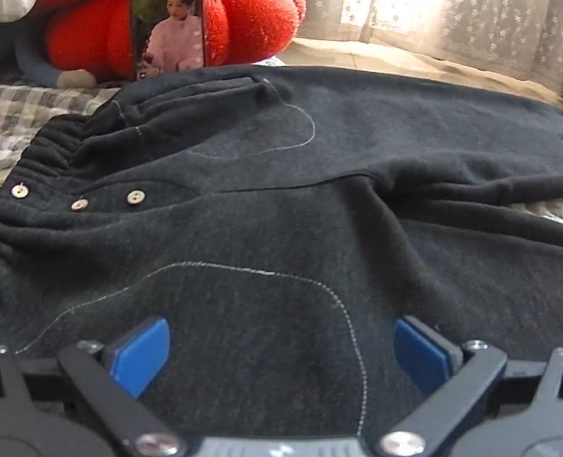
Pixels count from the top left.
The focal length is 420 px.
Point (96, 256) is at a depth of 0.213 metres.
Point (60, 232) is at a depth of 0.220 metres.
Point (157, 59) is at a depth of 0.389 metres.
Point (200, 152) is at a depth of 0.302 metres.
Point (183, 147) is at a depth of 0.319 metres.
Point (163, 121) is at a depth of 0.310 metres.
